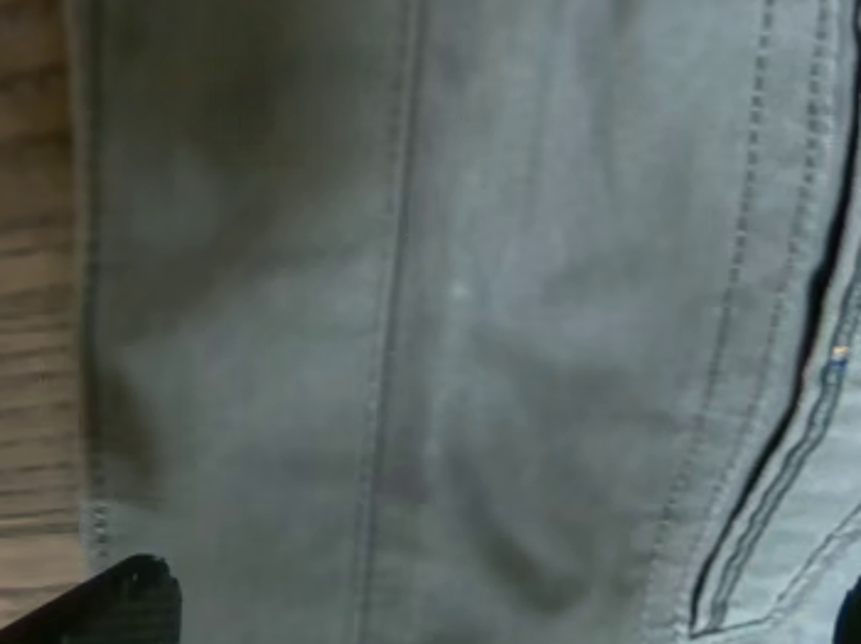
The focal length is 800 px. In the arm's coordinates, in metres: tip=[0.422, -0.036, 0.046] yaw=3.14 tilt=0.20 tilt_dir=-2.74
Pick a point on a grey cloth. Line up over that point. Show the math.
Grey cloth: at (694, 239)
Where the gripper would land: (457, 402)
Offset right in the picture ≈ 0.042 m
Offset up in the picture ≈ 0.028 m
Picture right, in the arm's axes = (cos(yaw), sin(yaw)) = (cos(3.14), sin(3.14)) = (-1.000, 0.002)
Picture up, in the arm's axes = (-sin(yaw), cos(yaw)) = (-0.002, -1.000)
Move = offset right × picture right + offset up × picture up = 0.042 × (-1.000, 0.002) + 0.028 × (-0.002, -1.000) = (-0.042, -0.028) m
Goal = tip + move = (0.422, -0.036) + (-0.042, -0.028) = (0.380, -0.064) m
Distance to move = √((-0.042)² + (-0.028)²) = 0.050 m
Lined up to begin with (within 0.02 m)? 0.050 ≥ 0.02, so no
